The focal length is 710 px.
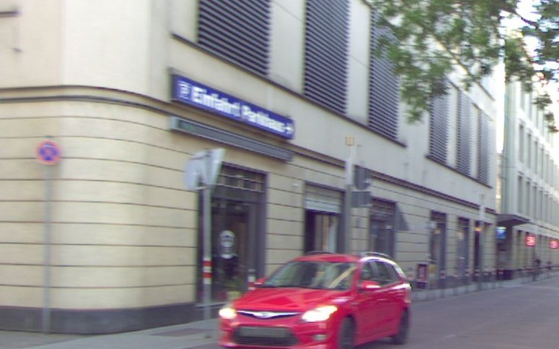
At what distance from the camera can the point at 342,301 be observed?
9.80 m

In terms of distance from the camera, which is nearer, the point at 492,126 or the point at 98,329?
the point at 98,329

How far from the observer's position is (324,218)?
22.6 metres

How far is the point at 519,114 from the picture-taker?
180ft

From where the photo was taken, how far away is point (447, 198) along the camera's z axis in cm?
3438

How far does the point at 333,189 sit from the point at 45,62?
1069cm

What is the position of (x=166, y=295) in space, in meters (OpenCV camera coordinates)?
(-2.19, 2.35, 14.95)

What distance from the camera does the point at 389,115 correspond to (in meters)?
26.9

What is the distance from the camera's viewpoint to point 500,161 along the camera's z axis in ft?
170

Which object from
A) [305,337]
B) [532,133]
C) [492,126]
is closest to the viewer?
[305,337]

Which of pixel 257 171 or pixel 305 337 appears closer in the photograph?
pixel 305 337

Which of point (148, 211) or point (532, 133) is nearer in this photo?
point (148, 211)

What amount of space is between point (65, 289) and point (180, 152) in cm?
346

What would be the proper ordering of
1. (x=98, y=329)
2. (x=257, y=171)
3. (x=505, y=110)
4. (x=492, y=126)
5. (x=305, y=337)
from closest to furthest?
(x=305, y=337) < (x=98, y=329) < (x=257, y=171) < (x=492, y=126) < (x=505, y=110)

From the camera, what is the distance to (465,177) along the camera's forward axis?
124 ft

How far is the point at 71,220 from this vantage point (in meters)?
13.9

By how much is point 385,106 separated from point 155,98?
13.2 metres

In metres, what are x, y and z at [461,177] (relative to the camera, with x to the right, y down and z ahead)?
(9.67, 0.04, 37.03)

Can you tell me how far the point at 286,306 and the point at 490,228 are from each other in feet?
121

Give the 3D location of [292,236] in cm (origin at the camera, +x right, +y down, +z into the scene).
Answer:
(40, 164, 1978)

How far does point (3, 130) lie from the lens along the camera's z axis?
14.6m

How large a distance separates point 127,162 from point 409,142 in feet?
55.9

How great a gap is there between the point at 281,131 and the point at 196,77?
3.61m
